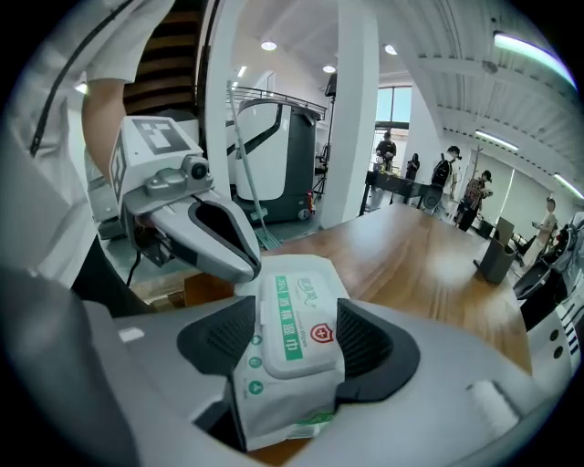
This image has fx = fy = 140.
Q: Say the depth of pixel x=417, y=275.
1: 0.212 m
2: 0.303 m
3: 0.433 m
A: 1
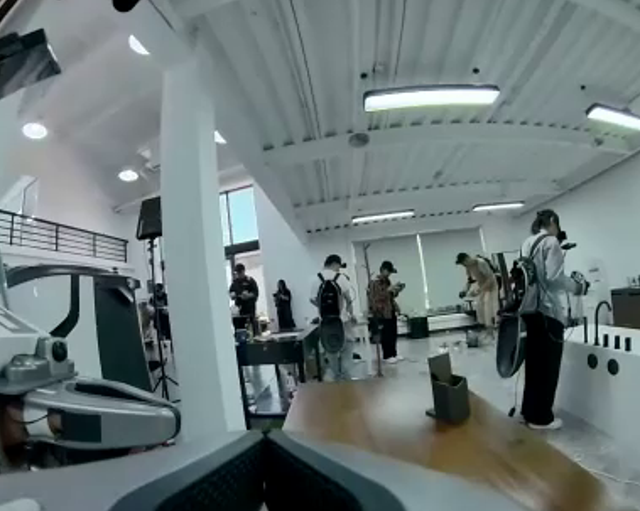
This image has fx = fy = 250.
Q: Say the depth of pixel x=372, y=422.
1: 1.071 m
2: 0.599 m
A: 2
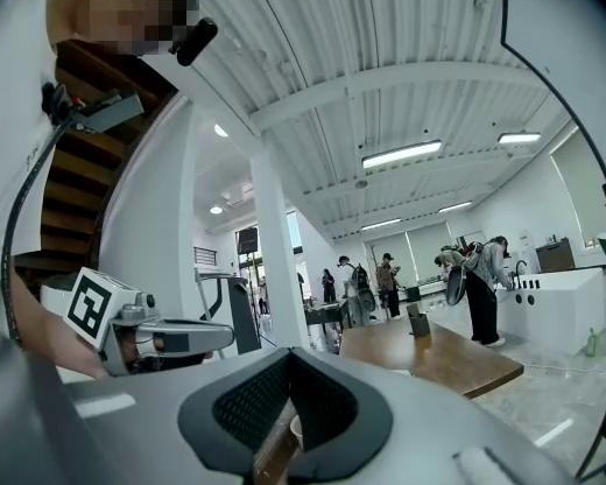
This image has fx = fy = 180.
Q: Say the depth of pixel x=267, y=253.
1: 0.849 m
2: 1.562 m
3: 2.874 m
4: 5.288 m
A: 2
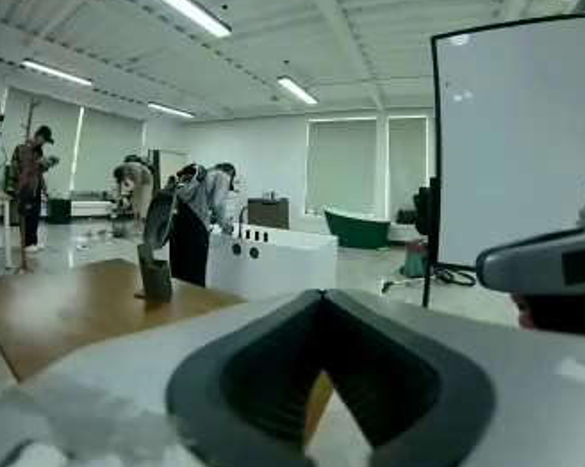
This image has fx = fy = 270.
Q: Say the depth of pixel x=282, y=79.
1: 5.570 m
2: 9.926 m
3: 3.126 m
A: 3
